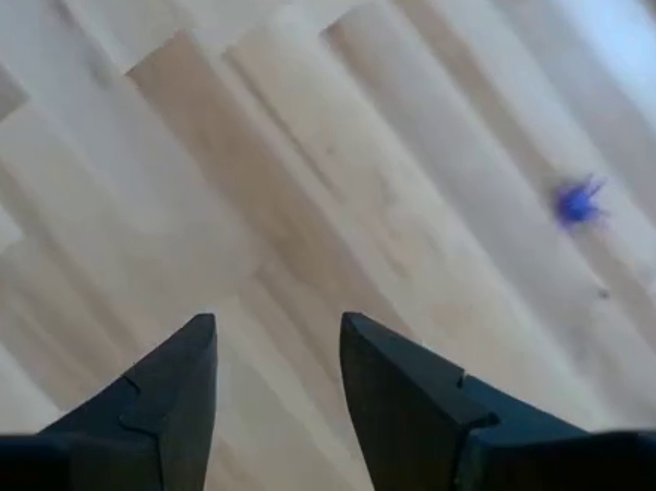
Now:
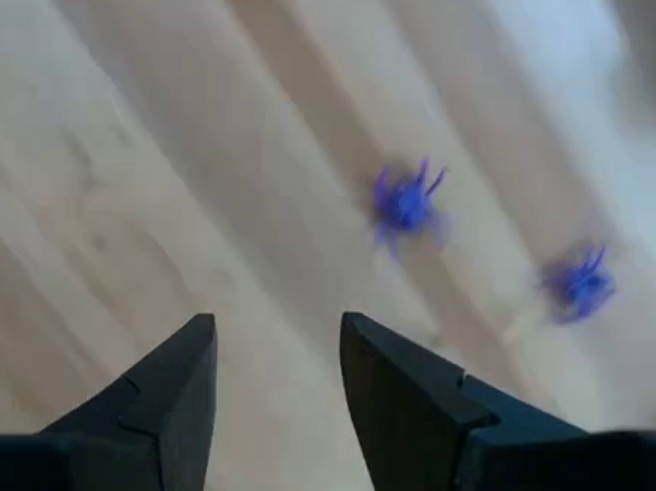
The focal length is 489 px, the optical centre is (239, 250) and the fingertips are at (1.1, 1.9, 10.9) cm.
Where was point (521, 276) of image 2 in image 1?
out of view
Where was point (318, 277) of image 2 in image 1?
[524, 255]
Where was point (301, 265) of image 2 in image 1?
[513, 247]
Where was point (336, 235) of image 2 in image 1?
[532, 227]
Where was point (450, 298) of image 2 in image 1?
[610, 265]
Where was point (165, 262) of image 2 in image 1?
[433, 246]
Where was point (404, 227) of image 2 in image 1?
[576, 219]
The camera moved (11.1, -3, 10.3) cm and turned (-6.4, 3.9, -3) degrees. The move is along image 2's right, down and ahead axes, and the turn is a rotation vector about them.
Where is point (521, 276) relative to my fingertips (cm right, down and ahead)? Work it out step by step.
Match in image 1: out of view, so can't triangulate
Depth by eye ≈ 18.5 cm
Right of the camera = (x − centre x) × depth ÷ focal length = (521 − 239) × 18.5 ÷ 489 = 10.7 cm
Down from the camera = (y − centre y) × depth ÷ focal length = (276 − 250) × 18.5 ÷ 489 = 1.0 cm
From the fingertips = (right, down, depth) − fingertips = (10.7, 1.0, 18.5) − (1.1, 1.9, 10.9) = (9.6, -0.9, 7.6) cm
Between the fingers? no
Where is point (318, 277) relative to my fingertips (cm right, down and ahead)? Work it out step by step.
Match in image 1: (524, 255)
Lens distortion: small
Corrected for the turn = (524, 255) rotated by (6.4, -3.9, 3) degrees = (483, 215)
Parallax in x = 483 − 318 = 165 px
Pixels from centre = 483 − 239 = 244 px
Depth = (focal length × move right − pixels from centre × move ahead) ÷ parallax = (489 × 11.1 − 244 × 10.3) ÷ 165 = (5427.9 − 2513.2) ÷ 165 = 2914.7 ÷ 165 = 17.7 cm
Right of the camera = (x − centre x) × depth ÷ focal length = (318 − 239) × 17.7 ÷ 489 = 2.9 cm
Down from the camera = (y − centre y) × depth ÷ focal length = (277 − 250) × 17.7 ÷ 489 = 1.0 cm
From the fingertips = (right, down, depth) − fingertips = (2.9, 1.0, 17.7) − (1.1, 1.9, 10.9) = (1.8, -0.9, 6.8) cm
Between the fingers? no
